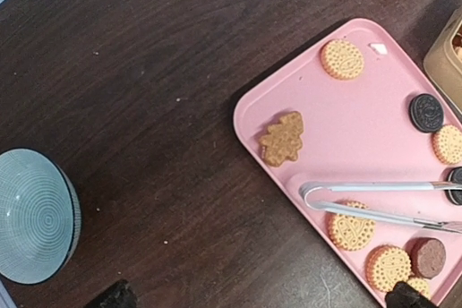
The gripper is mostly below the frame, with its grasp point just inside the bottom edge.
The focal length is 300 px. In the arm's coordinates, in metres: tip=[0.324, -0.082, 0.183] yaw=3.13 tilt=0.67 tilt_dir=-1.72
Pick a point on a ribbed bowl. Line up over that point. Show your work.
Ribbed bowl: pixel (27, 205)
Where the gripper would land: (240, 251)
Offset right in the image ≈ -0.201 m
Offset up in the image ≈ 0.029 m
Image right, in the arm's axes = (cos(yaw), sin(yaw)) = (cos(3.13), sin(3.13)) = (-1.000, 0.012)
Image up, in the arm's axes = (-sin(yaw), cos(yaw)) = (-0.012, -1.000)
Move = offset right * image right + offset up * image up = -0.201 * (-1.000, 0.012) + 0.029 * (-0.012, -1.000) = (0.201, -0.031) m
New position = tip + move = (0.324, -0.082) + (0.201, -0.031) = (0.525, -0.113) m
Length of the move = sqrt(0.201^2 + (-0.031)^2) = 0.203 m
Lined up before moving (within 0.02 m)? 0.203 >= 0.02, so no
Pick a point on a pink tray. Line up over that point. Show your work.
Pink tray: pixel (361, 137)
Where the gripper would land: (240, 251)
Offset right in the image ≈ 0.122 m
Offset up in the image ≈ 0.110 m
Image right, in the arm's axes = (cos(yaw), sin(yaw)) = (cos(3.13), sin(3.13)) = (-1.000, 0.012)
Image up, in the arm's axes = (-sin(yaw), cos(yaw)) = (-0.012, -1.000)
Move = offset right * image right + offset up * image up = 0.122 * (-1.000, 0.012) + 0.110 * (-0.012, -1.000) = (-0.123, -0.109) m
New position = tip + move = (0.324, -0.082) + (-0.123, -0.109) = (0.201, -0.191) m
Length of the move = sqrt((-0.123)^2 + (-0.109)^2) = 0.164 m
Lined up before moving (within 0.02 m)? 0.164 >= 0.02, so no
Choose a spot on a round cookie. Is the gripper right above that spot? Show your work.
Round cookie: pixel (341, 56)
Where the gripper would land: (240, 251)
Offset right in the image ≈ 0.103 m
Offset up in the image ≈ 0.195 m
Image right, in the arm's axes = (cos(yaw), sin(yaw)) = (cos(3.13), sin(3.13)) = (-1.000, 0.012)
Image up, in the arm's axes = (-sin(yaw), cos(yaw)) = (-0.012, -1.000)
Move = offset right * image right + offset up * image up = 0.103 * (-1.000, 0.012) + 0.195 * (-0.012, -1.000) = (-0.105, -0.194) m
New position = tip + move = (0.324, -0.082) + (-0.105, -0.194) = (0.219, -0.276) m
Length of the move = sqrt((-0.105)^2 + (-0.194)^2) = 0.221 m
Lined up (within 0.02 m)? 0.221 >= 0.02, so no
